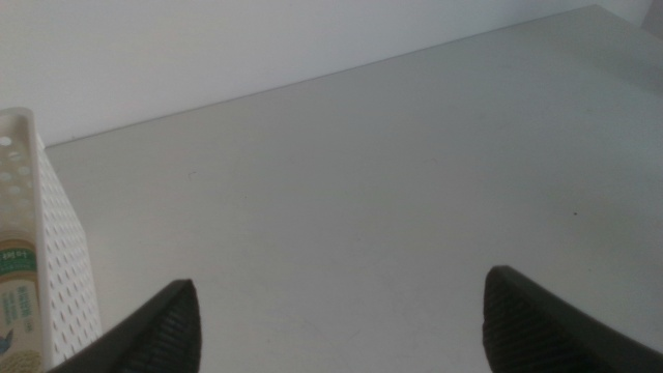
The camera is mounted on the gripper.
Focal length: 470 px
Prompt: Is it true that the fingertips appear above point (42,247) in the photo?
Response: No.

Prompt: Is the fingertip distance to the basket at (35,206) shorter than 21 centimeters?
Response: No

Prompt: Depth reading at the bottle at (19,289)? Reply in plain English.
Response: 35 centimeters, roughly.

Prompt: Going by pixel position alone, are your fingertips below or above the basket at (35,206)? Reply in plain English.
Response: The fingertips appear below the basket at (35,206) in the shot.

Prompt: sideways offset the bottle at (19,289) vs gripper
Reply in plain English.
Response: 24 centimeters to the left, roughly.

